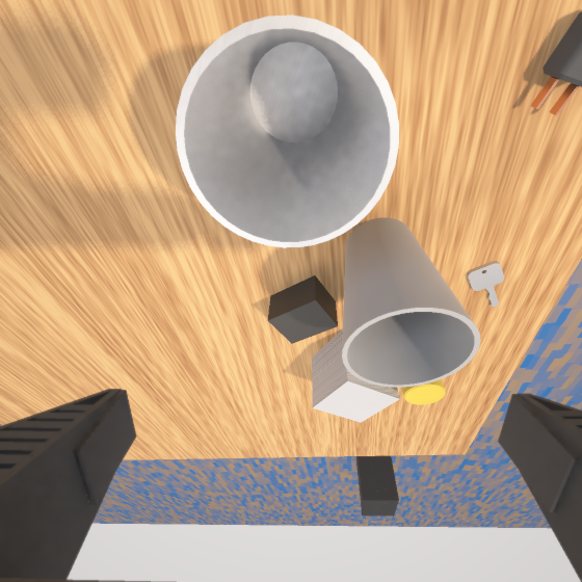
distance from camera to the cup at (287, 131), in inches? 8.0 in.
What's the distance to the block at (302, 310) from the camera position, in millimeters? 274 mm.
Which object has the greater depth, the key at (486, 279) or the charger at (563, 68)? The key.
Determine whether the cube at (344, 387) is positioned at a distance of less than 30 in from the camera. Yes.
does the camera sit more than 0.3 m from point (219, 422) Yes.
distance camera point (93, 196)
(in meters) 0.243 m.
